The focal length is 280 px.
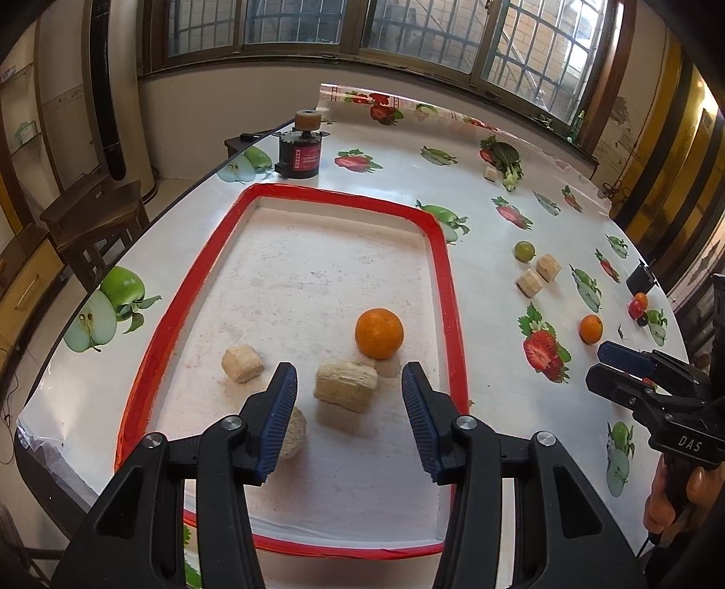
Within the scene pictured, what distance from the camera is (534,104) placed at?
2.976 feet

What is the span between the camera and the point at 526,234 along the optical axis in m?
0.355

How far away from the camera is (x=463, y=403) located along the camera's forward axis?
0.158 metres

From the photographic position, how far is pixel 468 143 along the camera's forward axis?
53.1 cm

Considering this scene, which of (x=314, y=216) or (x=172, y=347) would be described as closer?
(x=172, y=347)

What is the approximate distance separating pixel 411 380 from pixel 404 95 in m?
1.364

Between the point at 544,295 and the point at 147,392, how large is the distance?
39.4cm

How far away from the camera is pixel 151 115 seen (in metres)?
1.219

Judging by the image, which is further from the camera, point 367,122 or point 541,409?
point 367,122

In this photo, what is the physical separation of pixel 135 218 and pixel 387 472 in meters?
1.007

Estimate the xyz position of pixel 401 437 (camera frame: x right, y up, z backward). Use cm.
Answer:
(3.5, -9.2, -16.4)

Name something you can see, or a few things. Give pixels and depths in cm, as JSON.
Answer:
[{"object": "orange", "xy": [379, 333], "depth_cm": 18.1}, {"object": "red-rimmed tray", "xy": [447, 272], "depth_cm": 23.1}, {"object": "pale block", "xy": [347, 385], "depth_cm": 15.8}]

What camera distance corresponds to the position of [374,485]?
143 millimetres

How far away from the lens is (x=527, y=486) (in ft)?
0.177

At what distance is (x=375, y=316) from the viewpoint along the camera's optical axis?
187mm

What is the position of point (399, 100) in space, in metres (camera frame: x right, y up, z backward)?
(0.103, 0.389, -0.447)

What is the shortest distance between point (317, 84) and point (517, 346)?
1405mm

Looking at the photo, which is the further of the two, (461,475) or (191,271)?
(191,271)
